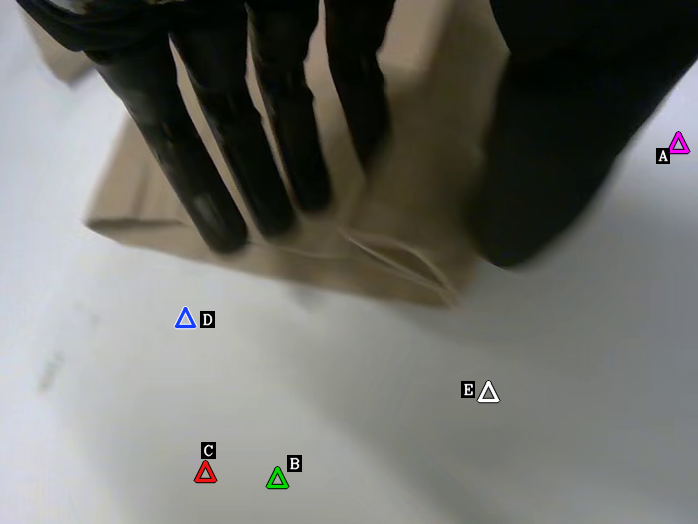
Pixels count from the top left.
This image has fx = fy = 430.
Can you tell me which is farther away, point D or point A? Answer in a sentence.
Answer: That's point D.
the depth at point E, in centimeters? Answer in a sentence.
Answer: It's roughly 24.6 cm from the lens.
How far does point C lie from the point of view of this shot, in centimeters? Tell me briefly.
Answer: About 29.2 cm from the camera.
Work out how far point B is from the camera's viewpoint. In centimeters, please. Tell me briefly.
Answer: Around 27.6 cm.
